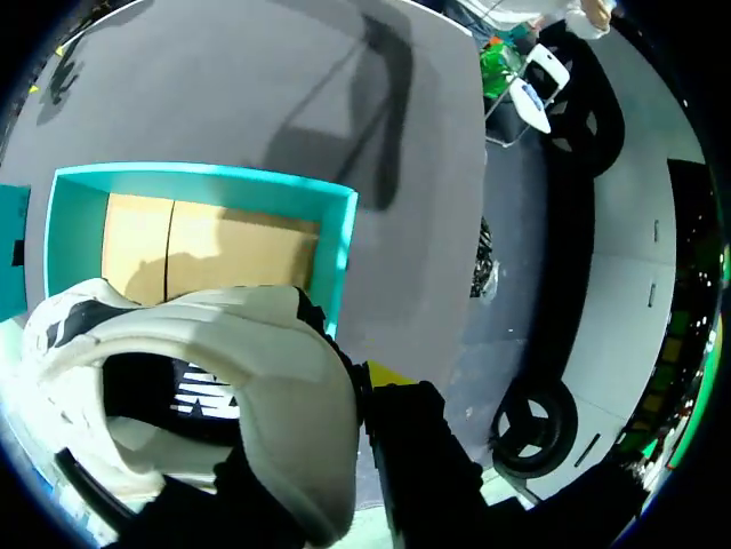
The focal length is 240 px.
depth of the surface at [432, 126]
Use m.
about 0.351 metres
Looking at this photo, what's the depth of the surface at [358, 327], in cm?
about 35.6 centimetres
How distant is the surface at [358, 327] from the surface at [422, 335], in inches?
about 4.6 inches
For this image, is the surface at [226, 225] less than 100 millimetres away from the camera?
no
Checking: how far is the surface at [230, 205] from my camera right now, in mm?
about 262 millimetres
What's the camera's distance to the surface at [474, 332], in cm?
about 147.0 centimetres
